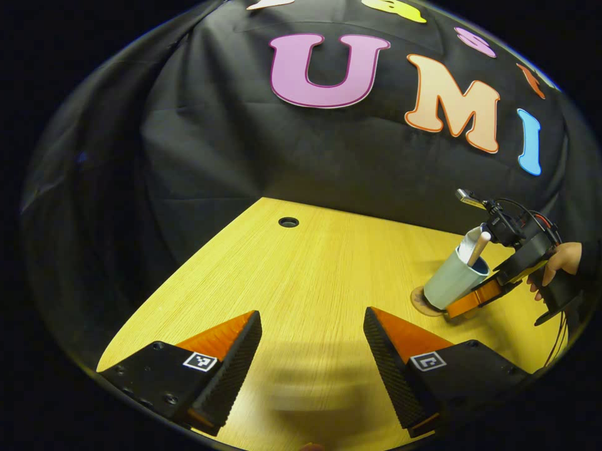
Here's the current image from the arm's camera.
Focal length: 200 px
How far does the camera sit from the yellow wooden desktop at (315,275) (cm)? A rough figure will do. Reply in plain English.
From the lens, the yellow wooden desktop at (315,275) is about 36 cm away.

Estimate the distance from the camera to the pale grey-green cylindrical cup. (Unit: cm) A rough figure will do. Reply in plain English.
The camera's distance to the pale grey-green cylindrical cup comes out to 24 cm.

In this picture, how far from the camera is the spot at pixel (172,172) (cm)? A rough figure will do. Reply in plain English.
Looking through the camera, the spot at pixel (172,172) is about 52 cm away.

Locate the round brown coaster and estimate the distance from the camera (cm).
(422,305), 29 cm

